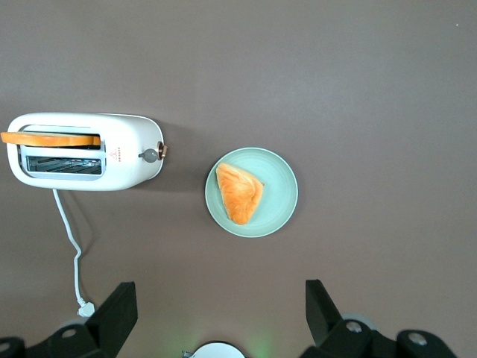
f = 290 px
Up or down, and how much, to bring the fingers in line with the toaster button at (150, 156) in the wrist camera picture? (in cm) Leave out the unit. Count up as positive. +5.0
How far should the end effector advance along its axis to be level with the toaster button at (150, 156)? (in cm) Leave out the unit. 34.8
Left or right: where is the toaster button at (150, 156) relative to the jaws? left
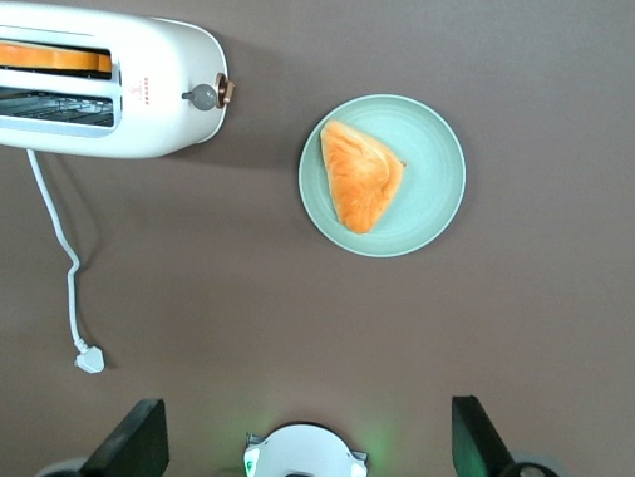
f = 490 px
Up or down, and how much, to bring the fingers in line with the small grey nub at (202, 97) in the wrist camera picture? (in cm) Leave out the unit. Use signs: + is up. +13.5
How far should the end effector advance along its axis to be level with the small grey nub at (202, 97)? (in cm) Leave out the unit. 31.2
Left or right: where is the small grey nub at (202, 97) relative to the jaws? left
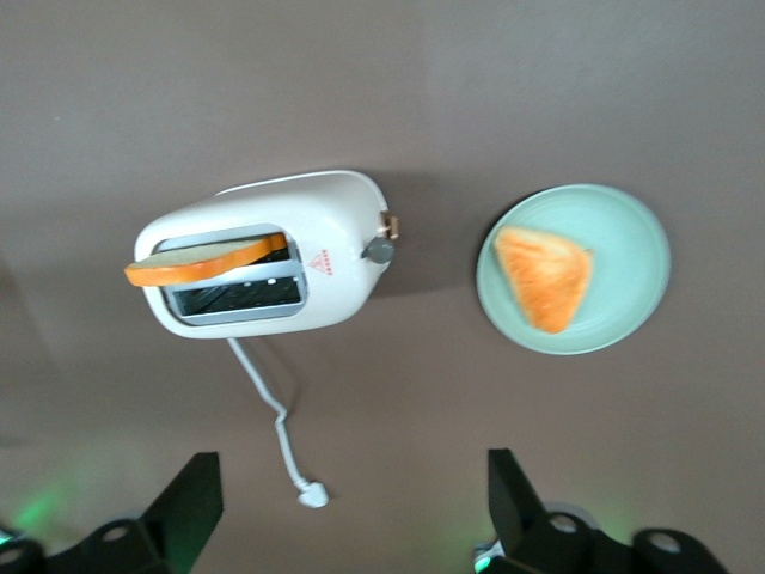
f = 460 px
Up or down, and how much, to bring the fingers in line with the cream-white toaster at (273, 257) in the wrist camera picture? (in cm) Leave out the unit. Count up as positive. +4.6
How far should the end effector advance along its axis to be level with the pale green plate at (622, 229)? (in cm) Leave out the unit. 35.6
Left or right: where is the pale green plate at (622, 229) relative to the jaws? right
